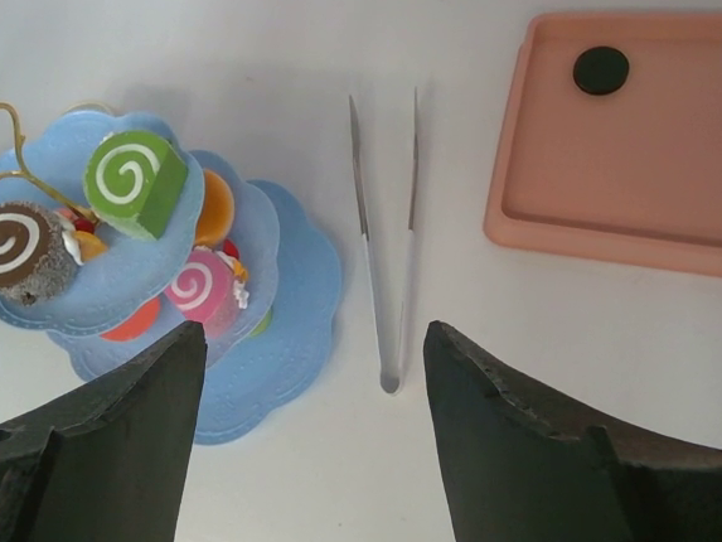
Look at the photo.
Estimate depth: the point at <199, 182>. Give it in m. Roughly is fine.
About 0.33 m.
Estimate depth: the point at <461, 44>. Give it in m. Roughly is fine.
About 0.57 m.
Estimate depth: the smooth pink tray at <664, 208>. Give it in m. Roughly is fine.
About 0.47 m.
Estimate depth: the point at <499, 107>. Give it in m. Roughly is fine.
About 0.54 m.
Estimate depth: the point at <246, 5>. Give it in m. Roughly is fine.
About 0.63 m.
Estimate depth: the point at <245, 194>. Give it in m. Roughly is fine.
About 0.42 m.
